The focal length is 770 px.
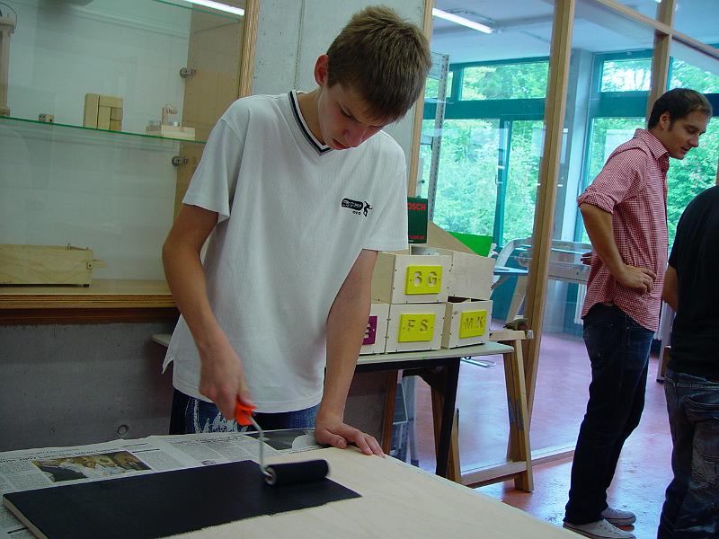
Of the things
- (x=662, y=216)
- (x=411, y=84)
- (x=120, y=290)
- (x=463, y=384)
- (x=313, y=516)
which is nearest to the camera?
(x=313, y=516)

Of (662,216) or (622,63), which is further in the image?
(622,63)

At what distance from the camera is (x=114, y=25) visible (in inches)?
98.7

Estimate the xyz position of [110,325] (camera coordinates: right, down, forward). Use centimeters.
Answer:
(-80, 18, 247)

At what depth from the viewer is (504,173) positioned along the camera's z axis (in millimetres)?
3863

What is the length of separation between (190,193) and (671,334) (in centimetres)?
169

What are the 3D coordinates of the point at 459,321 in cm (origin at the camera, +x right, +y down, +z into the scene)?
(38, 20, 292)

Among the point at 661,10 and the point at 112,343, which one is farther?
the point at 661,10

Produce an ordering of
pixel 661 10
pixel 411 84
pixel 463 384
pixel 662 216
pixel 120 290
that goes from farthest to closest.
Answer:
pixel 661 10, pixel 463 384, pixel 662 216, pixel 120 290, pixel 411 84

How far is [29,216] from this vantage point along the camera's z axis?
7.77 feet

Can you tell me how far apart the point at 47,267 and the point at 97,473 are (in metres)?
1.32

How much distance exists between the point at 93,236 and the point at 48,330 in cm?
35

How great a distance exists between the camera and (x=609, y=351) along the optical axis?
114 inches

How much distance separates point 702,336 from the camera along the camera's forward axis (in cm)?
222

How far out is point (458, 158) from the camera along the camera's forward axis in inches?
143

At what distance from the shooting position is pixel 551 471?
3971mm

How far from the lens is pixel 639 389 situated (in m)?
3.00

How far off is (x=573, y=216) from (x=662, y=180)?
109 cm

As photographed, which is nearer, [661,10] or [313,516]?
[313,516]

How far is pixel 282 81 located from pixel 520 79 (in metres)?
1.54

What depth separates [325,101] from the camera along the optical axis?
136cm

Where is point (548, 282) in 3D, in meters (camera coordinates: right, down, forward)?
(1.00, 0.07, 4.06)

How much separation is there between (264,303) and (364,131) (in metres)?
0.39
